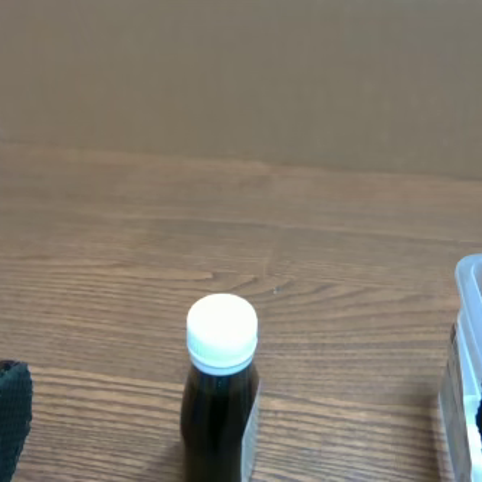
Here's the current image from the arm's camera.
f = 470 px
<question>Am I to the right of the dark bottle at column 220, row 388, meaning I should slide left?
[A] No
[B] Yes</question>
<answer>B</answer>
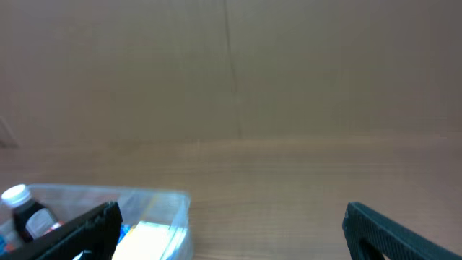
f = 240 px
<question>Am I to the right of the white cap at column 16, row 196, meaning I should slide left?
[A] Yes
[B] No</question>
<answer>A</answer>
